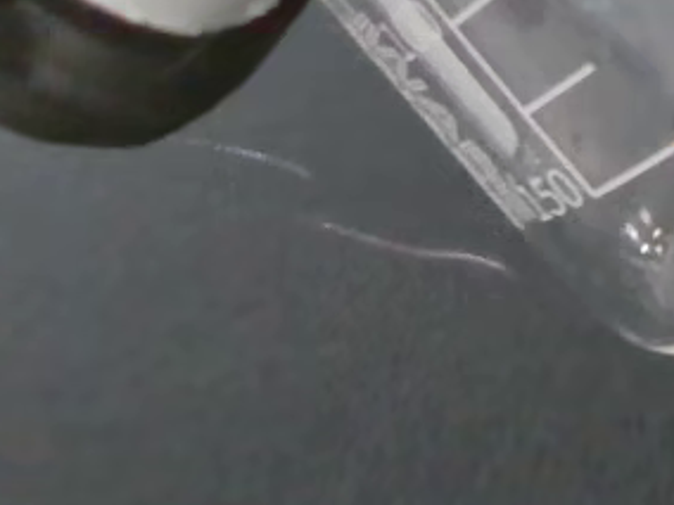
The image puts the spot at pixel (x=345, y=84) at a depth of 382 millimetres.
Relative to the camera, the spot at pixel (x=577, y=451) sits at a depth of 235 millimetres.
Going straight from the spot at pixel (x=577, y=451) to the spot at pixel (x=463, y=480) covers 20 millimetres.
